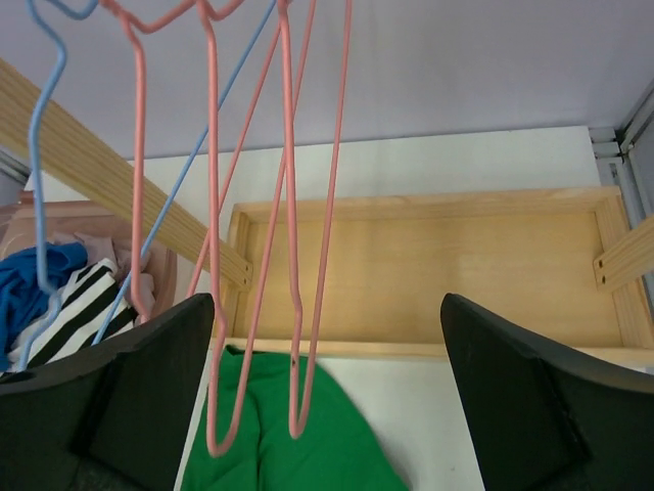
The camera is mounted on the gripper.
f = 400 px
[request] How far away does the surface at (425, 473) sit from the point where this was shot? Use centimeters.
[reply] 49.6 cm
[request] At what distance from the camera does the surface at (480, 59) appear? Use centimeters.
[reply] 54.8 cm
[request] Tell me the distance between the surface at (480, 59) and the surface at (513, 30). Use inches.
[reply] 2.1 in
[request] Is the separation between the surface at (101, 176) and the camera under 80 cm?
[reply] yep
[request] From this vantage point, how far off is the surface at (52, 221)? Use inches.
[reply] 27.1 in
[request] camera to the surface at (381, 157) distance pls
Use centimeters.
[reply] 70.1 cm
